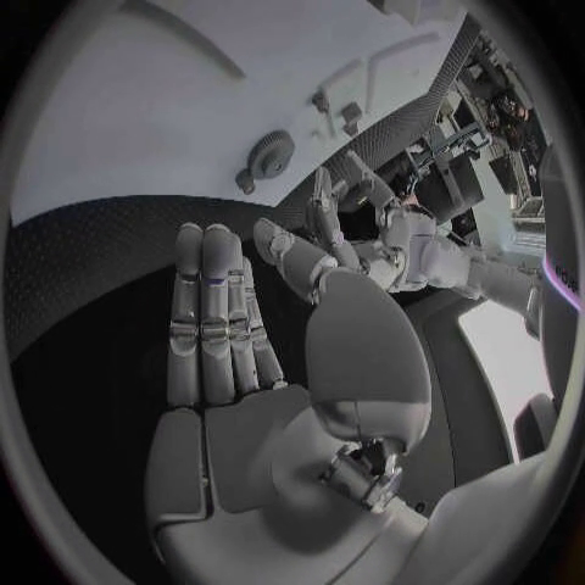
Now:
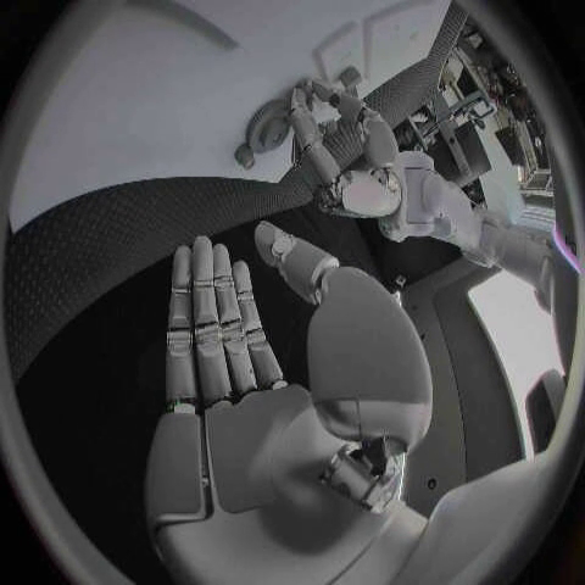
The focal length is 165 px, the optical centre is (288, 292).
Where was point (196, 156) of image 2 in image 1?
[199, 177]
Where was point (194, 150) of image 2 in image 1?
[197, 172]
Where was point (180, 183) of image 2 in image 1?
[181, 201]
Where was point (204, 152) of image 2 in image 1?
[206, 175]
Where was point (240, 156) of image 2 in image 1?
[241, 181]
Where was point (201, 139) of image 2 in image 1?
[204, 162]
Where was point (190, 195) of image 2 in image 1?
[190, 213]
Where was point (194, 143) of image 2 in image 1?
[197, 165]
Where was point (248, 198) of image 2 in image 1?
[245, 219]
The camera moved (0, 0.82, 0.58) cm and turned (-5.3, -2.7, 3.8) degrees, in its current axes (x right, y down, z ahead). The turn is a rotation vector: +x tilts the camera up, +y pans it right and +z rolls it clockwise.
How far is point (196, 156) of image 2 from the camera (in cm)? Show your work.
Same point in image 1: (199, 177)
Lens distortion: too large to triangulate
Estimated depth ≈ 12.9 cm
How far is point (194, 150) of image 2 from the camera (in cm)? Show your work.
Same point in image 1: (197, 172)
Lens distortion: too large to triangulate
Estimated depth ≈ 12.0 cm
